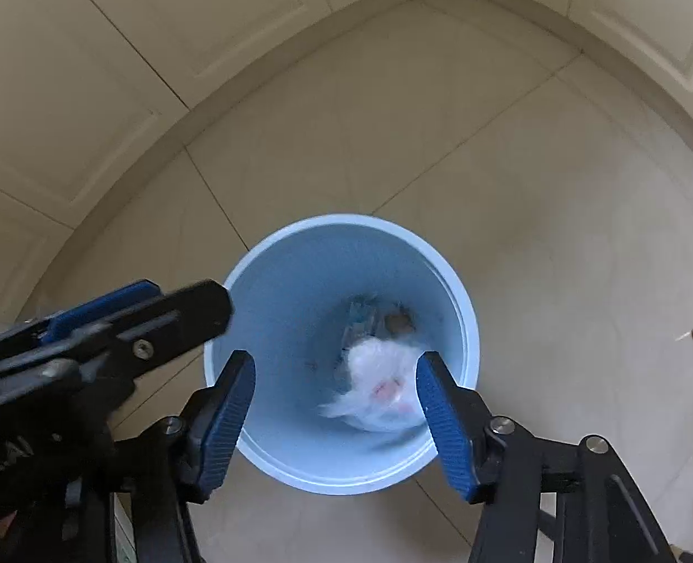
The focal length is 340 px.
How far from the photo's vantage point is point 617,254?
1.042 feet

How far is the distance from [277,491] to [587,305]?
403 millimetres

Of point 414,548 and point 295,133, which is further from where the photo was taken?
point 295,133

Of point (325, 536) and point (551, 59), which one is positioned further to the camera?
point (551, 59)

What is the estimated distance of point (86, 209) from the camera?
504mm

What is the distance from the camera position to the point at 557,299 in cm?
32.5

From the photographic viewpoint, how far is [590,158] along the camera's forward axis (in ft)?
1.164

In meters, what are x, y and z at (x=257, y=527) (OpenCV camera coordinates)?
(-0.102, 0.294, 0.324)

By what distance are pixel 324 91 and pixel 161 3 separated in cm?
29.4

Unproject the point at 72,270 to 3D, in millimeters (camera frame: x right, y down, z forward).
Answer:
(-525, -17, 507)

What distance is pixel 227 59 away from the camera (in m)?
0.459

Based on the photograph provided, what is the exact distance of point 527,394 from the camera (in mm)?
305

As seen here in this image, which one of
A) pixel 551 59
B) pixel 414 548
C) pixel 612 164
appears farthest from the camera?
pixel 551 59

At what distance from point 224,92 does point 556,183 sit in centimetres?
53.4

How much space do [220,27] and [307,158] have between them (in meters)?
0.273

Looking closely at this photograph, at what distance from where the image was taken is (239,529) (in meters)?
0.325

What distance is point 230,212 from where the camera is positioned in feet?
1.474
